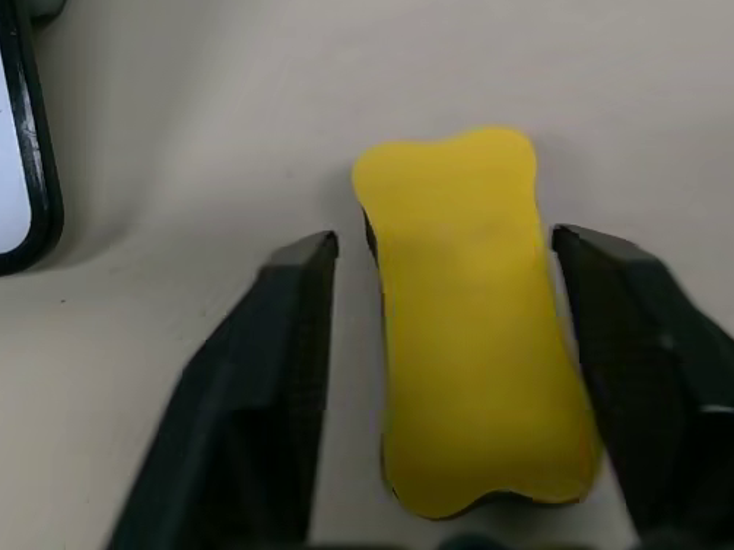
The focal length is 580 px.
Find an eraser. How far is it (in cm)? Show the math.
Position in the image: (476, 317)
Opposite edges: (451, 137), (496, 493)
Size in pixels = sqrt((496 - 451)**2 + (493 - 137)**2) = 359 px
Actual size ~ 6.6 cm
Depth = focal length * actual size / size in pixels = 580 * 6.6 / 359 = 10.7 cm
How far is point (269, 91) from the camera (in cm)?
14.5
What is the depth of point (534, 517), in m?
0.095
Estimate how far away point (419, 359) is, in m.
0.096
